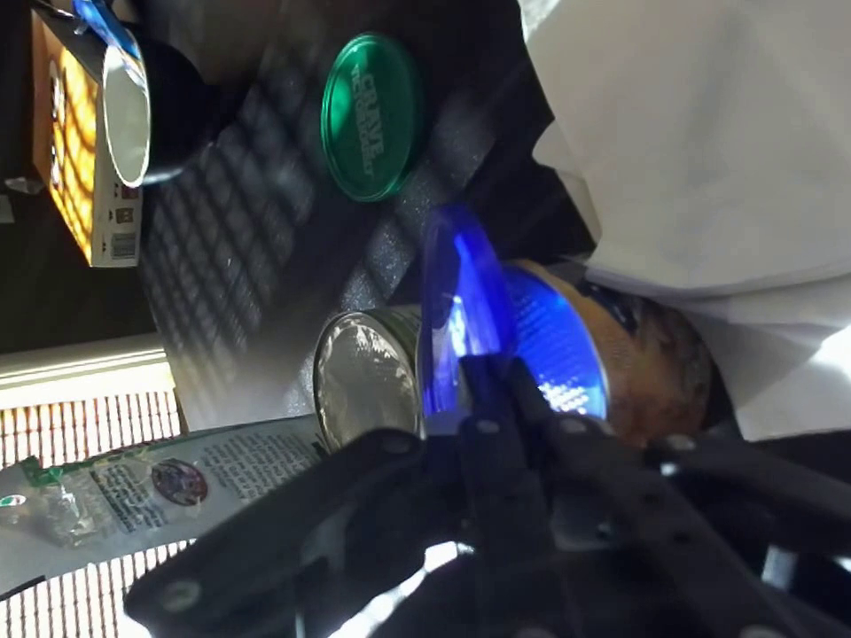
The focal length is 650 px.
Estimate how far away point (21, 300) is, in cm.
124.5
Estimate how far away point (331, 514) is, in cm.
10.0
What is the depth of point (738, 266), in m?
0.186
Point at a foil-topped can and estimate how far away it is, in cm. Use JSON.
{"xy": [365, 388], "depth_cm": 29.4}
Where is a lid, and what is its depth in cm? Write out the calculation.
Location: (373, 89)
Edge pixels: (363, 201), (380, 35)
Span in the image = √((380 - 363)² + (201 - 35)²) = 167 px
Real span ≈ 8.7 cm
Depth = focal length × real span / span in the image = 650 × 8.7 / 167 = 33.9 cm
